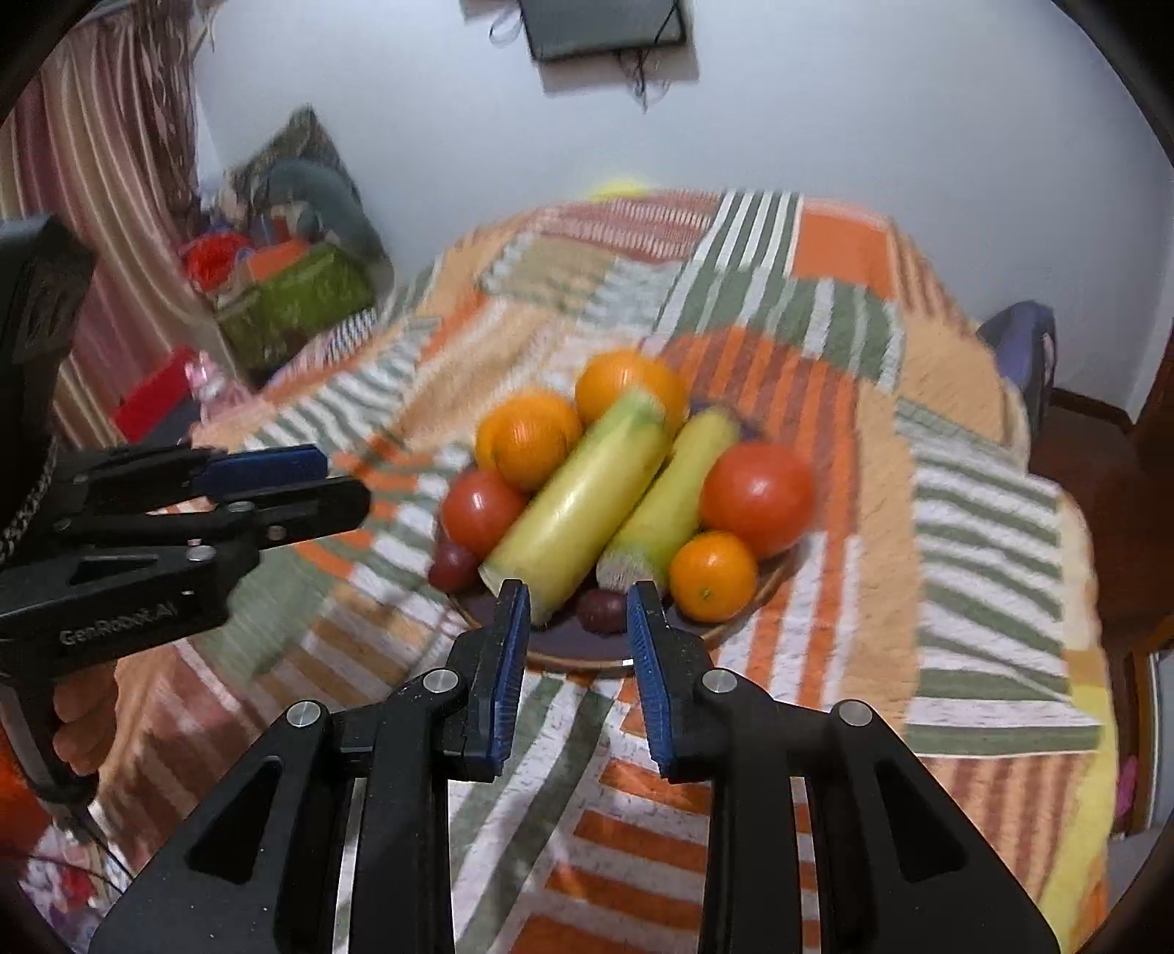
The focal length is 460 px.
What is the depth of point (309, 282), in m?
1.211
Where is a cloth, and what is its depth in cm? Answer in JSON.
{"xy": [939, 594], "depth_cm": 15.3}
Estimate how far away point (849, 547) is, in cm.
18.9
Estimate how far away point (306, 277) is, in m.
1.198
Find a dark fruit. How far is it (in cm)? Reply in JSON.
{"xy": [454, 564], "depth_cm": 20.7}
